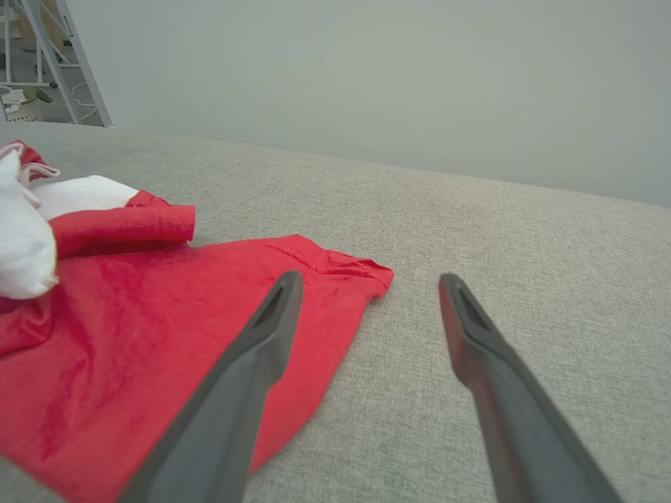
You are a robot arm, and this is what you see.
Taking 100 mm as the threshold, is pixel (616, 277) beyond it from the camera? -> yes
Say the depth of pixel (133, 435). -> roughly 141 mm
Is pixel (370, 156) further back in the scene than pixel (426, 234)? -> yes
camera-to-pixel (128, 147) minus camera-to-pixel (352, 418)? -> roughly 236 mm
Is the camera more than 91 mm away from pixel (560, 322)? -> yes
Now find how far pixel (616, 277) is from pixel (560, 322). -> roughly 78 mm
